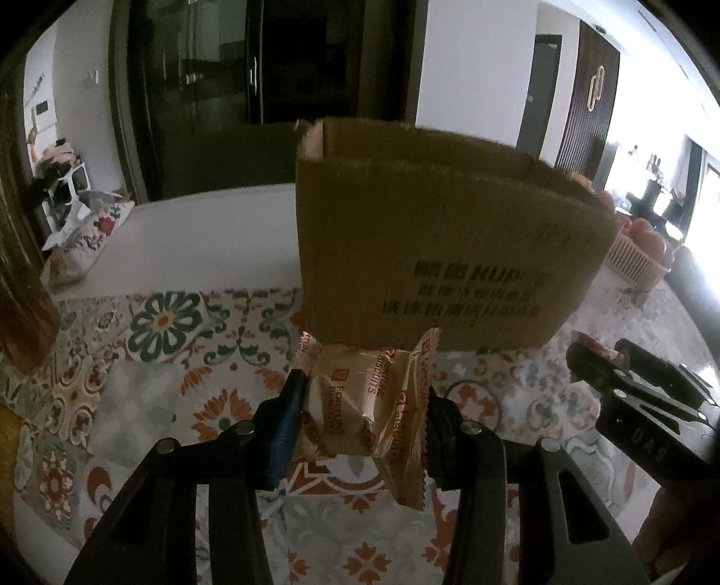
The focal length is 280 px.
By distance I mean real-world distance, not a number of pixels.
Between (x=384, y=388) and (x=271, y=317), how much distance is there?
0.541 ft

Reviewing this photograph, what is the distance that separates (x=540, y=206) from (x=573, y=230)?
38 mm

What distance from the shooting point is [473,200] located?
0.418 ft

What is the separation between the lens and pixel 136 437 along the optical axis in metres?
0.146

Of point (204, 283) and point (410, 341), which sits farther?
point (204, 283)

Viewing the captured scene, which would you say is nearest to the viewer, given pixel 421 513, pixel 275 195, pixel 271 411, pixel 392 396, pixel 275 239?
pixel 271 411

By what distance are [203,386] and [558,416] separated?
0.298m

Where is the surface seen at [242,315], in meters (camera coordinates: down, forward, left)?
(0.009, 0.243, 0.106)

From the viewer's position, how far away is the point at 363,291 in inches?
6.82

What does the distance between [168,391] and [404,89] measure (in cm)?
137.5

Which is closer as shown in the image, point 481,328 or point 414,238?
point 414,238

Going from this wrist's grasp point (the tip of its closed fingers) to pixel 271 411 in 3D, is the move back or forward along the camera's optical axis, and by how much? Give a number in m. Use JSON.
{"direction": "back", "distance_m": 0.047}

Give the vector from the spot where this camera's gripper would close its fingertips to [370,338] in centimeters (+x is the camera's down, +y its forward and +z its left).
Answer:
(-1.0, 7.8, -1.1)

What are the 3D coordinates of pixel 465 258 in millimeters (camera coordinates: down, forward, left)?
(-28, 154, -64)

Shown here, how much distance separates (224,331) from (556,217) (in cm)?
27.1

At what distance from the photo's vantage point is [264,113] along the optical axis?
106.0 cm

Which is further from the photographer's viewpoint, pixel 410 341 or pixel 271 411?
pixel 410 341

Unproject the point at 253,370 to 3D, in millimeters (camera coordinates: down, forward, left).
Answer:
(51, 204, 81)

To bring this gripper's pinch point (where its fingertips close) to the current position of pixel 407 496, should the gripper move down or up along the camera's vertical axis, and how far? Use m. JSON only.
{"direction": "down", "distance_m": 0.036}

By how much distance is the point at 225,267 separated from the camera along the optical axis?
29.2cm

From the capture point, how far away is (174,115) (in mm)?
953

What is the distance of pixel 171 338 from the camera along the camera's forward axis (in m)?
0.217

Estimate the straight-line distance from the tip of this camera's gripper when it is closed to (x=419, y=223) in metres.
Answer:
0.085

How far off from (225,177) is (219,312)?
36.3 centimetres

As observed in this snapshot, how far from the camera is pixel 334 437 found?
95mm

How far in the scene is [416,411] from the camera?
0.098m

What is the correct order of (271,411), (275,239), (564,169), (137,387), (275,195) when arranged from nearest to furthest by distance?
(271,411) < (137,387) < (275,239) < (275,195) < (564,169)
